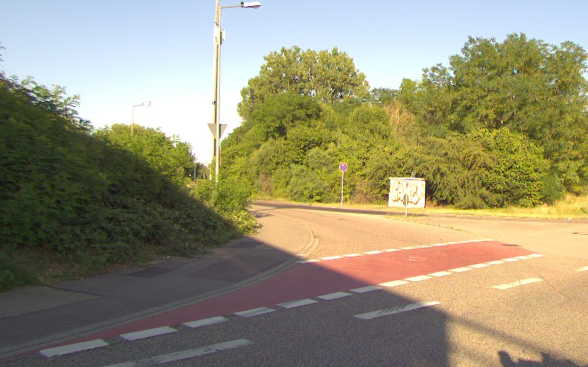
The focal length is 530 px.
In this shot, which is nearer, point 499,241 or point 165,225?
point 165,225

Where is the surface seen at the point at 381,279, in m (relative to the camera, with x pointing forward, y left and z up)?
(8.73, -1.49, -1.56)

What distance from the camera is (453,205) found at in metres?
36.2

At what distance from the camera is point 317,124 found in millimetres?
47735

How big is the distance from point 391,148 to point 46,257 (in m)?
36.1

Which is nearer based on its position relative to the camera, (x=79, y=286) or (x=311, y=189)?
(x=79, y=286)

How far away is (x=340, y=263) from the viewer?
1035cm

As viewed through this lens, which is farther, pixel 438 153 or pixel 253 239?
pixel 438 153

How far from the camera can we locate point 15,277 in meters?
7.81

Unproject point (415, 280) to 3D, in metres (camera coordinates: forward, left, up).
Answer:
(8.61, -2.05, -1.56)

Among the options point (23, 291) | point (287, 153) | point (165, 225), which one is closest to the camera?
point (23, 291)

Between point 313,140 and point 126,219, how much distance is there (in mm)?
35645

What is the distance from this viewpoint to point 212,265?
9957 millimetres

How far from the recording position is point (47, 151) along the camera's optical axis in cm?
1009

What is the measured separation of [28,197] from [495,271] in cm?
796

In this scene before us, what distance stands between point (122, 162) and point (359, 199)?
29.6 metres

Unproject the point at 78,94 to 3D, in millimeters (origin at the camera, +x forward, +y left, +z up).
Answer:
(13565, 5174, 2082)

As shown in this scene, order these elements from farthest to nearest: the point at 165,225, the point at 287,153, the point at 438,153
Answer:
the point at 287,153 > the point at 438,153 > the point at 165,225

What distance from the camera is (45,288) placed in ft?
25.2

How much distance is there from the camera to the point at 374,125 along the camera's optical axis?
148 ft

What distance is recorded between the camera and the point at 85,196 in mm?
10349

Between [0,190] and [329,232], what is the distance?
922cm

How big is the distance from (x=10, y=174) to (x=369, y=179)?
31879mm
